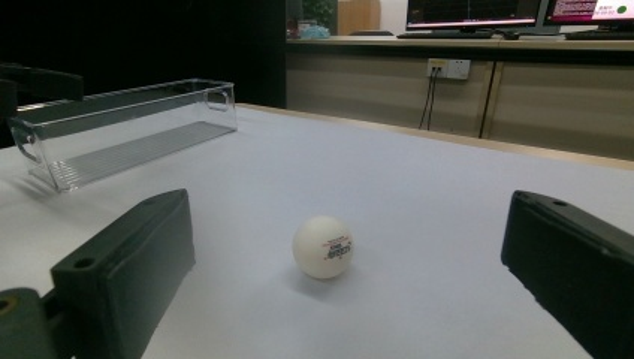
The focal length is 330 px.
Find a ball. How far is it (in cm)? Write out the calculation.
Location: (323, 247)
Opposite edges: (322, 216), (322, 278)
Apparent size = 278 - 216 = 62 px
True size ≈ 3.9 cm
Depth = focal length · true size / apparent size = 330 · 3.9 / 62 = 20.8 cm
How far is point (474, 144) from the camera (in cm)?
48.8
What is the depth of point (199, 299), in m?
0.205
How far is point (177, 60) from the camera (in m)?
1.023
